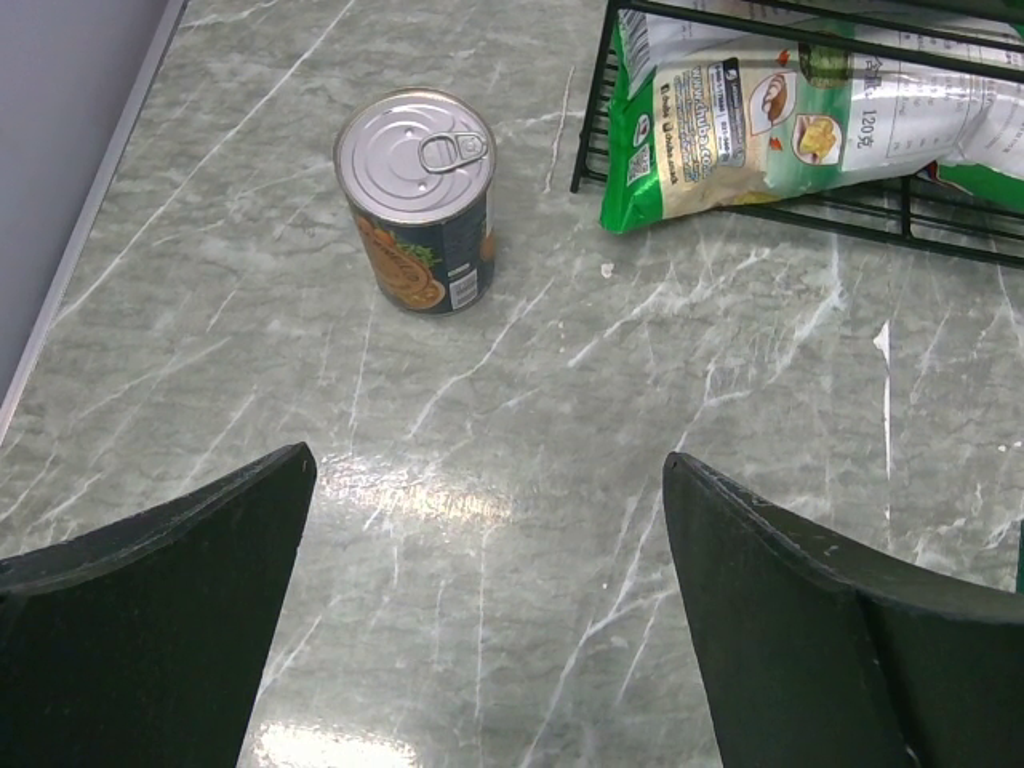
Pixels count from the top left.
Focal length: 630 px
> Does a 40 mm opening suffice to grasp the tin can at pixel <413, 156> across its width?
nope
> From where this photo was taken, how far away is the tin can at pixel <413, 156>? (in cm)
around 28.9 cm
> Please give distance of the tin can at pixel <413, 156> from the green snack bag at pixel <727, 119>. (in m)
around 0.162 m
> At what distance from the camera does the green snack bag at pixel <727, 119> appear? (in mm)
around 320 mm
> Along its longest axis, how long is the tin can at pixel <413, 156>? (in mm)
around 118 mm
